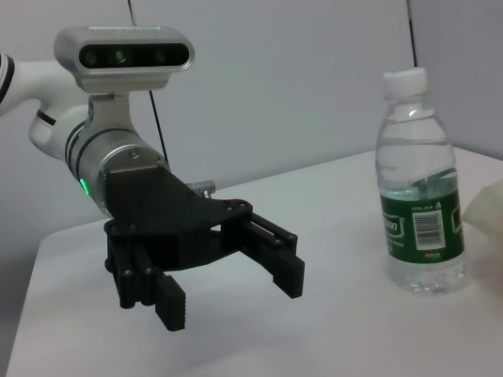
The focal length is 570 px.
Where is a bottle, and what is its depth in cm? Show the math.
Pixel: (420, 198)
Opposite edges: (402, 70), (433, 292)
Apparent size = sqrt((433 - 402)^2 + (292 - 70)^2) = 224 px
Actual size ≈ 17.9 cm
Distance = focal length * actual size / apparent size = 570 * 17.9 / 224 = 45.5 cm
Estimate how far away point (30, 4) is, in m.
0.758
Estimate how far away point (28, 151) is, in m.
0.801
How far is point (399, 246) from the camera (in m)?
0.461
